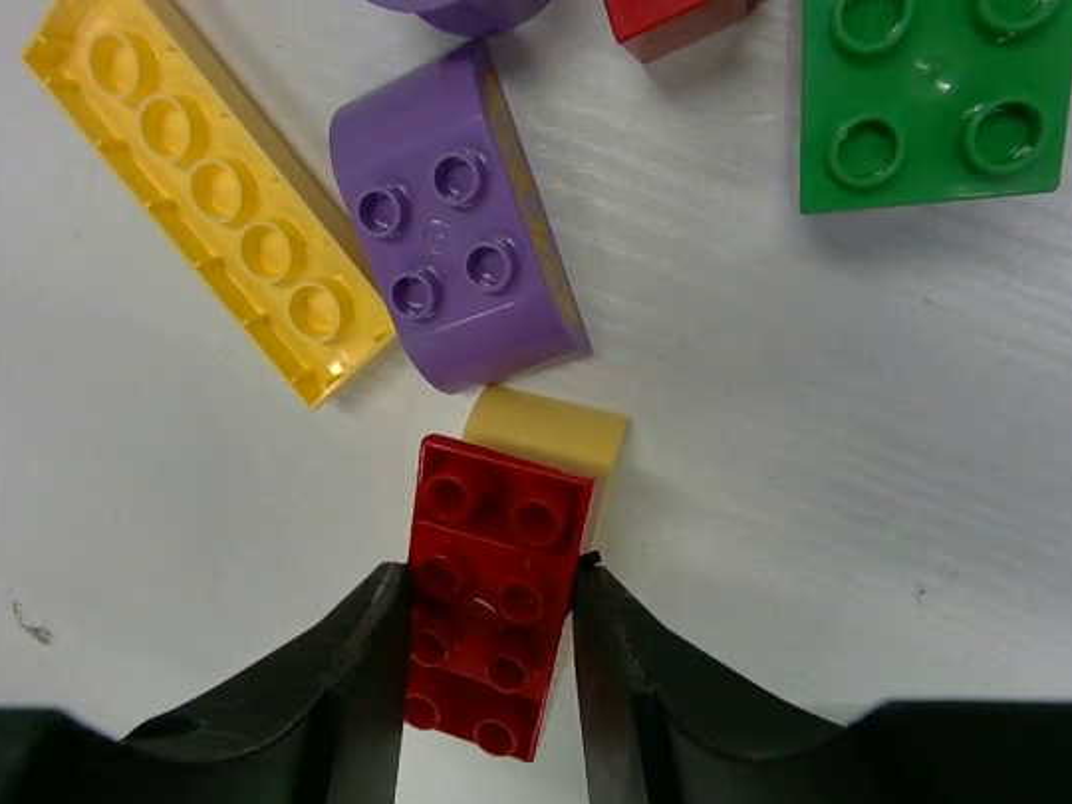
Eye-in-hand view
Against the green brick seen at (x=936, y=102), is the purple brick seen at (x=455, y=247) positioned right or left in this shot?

left

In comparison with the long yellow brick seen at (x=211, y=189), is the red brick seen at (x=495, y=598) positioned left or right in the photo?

right

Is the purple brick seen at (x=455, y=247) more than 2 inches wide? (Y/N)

N

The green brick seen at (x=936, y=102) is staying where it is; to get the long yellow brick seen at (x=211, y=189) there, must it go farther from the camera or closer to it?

closer

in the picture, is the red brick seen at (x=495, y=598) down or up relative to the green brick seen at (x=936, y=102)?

down

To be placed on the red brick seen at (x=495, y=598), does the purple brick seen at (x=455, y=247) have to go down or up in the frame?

down

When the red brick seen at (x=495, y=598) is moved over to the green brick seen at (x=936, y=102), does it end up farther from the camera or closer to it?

closer

